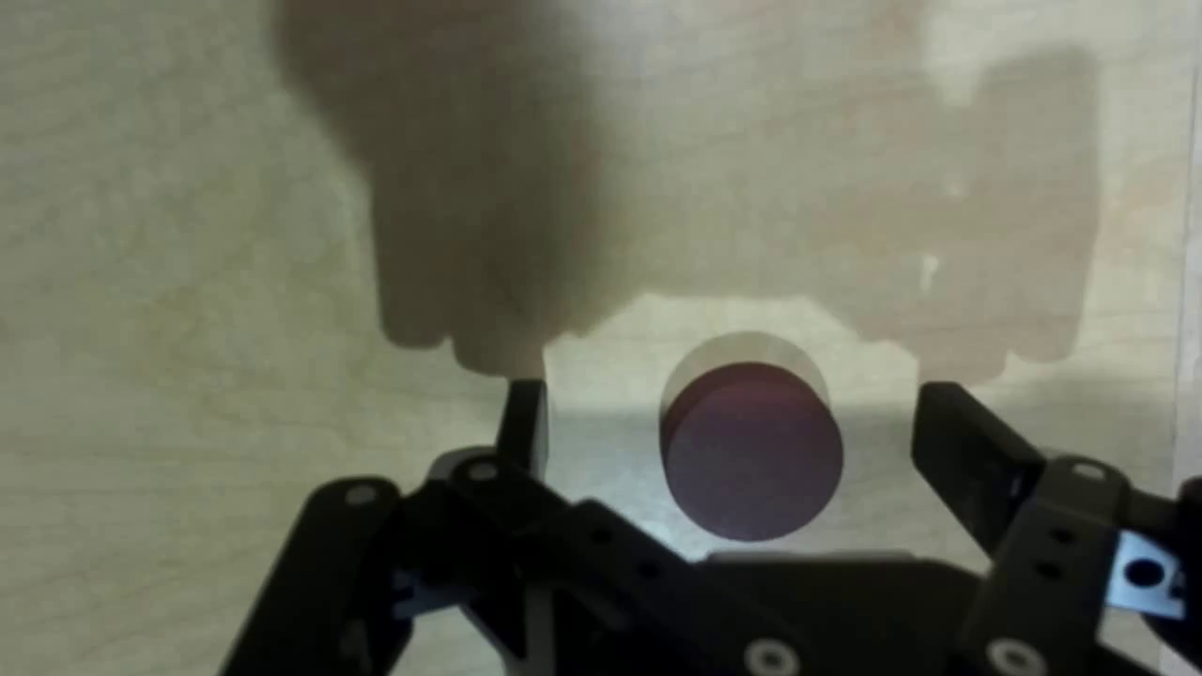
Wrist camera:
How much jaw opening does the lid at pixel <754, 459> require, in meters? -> 0.038 m
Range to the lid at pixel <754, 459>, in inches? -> 5.8 in
